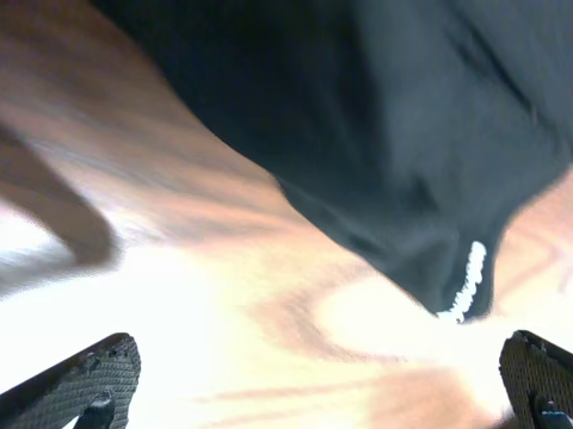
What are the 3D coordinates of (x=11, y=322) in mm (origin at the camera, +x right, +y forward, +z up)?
(-71, 106, -28)

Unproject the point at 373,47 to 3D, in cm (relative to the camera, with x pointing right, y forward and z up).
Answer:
(3.2, 14.0, 6.2)

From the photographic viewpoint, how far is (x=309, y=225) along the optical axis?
0.152m

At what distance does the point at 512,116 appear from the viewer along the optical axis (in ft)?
0.690

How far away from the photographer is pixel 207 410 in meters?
0.153

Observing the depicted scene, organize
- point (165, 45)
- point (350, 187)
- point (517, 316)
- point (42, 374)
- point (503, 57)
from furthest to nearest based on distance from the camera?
point (517, 316), point (503, 57), point (350, 187), point (165, 45), point (42, 374)

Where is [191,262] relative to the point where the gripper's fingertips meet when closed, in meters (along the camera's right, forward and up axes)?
(-0.038, 0.034, 0.018)

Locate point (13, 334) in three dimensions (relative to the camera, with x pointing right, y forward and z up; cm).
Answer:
(-7.1, 10.8, -3.1)

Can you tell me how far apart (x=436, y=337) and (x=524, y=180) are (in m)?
0.117

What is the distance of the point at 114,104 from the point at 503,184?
21.4 cm

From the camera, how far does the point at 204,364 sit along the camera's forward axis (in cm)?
14.6

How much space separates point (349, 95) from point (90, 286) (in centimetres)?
10.5

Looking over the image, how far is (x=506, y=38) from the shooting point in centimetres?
18.3

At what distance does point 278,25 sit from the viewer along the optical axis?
4.69 inches

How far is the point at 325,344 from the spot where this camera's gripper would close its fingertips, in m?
0.091

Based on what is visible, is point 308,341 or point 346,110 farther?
point 308,341

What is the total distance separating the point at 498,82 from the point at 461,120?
0.033m

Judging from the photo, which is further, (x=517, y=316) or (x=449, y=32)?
(x=517, y=316)

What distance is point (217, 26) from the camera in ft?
0.361

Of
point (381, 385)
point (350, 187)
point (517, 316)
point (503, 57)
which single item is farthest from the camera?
point (517, 316)

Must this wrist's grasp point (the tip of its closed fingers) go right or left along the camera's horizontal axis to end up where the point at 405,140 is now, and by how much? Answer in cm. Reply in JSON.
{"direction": "right", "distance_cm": 4.5}

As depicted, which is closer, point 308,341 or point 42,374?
point 42,374

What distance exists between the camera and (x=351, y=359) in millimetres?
197

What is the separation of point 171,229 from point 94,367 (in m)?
0.049

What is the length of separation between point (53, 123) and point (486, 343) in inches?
12.48

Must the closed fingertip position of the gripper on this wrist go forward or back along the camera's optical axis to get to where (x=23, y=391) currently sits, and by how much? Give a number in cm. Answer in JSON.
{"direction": "back", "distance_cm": 2.8}

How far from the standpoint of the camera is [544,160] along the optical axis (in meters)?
0.245
